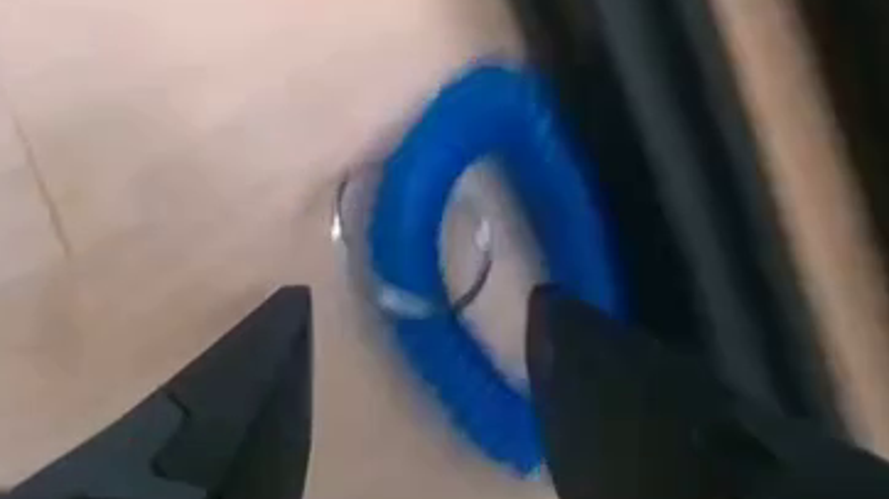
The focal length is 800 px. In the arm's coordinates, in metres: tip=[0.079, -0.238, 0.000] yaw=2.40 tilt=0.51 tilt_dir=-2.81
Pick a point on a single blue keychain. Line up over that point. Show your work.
Single blue keychain: pixel (524, 217)
Going straight down, the gripper lands at: (440, 329)
Error right in the image ≈ 0.013 m
Error up in the image ≈ 0.016 m
Image right, in the arm's axes = (cos(yaw), sin(yaw)) = (cos(2.40), sin(2.40)) = (-0.737, 0.675)
Image up, in the arm's axes = (-sin(yaw), cos(yaw)) = (-0.675, -0.737)
Move = error right × image right + error up × image up = 0.013 × (-0.737, 0.675) + 0.016 × (-0.675, -0.737) = (-0.020, -0.003) m
New position = tip + move = (0.079, -0.238) + (-0.020, -0.003) = (0.059, -0.241) m
Distance to move = √((-0.020)² + (-0.003)²) = 0.02022 m
Lined up before moving (within 0.02 m)? 0.02022 ≥ 0.02, so no
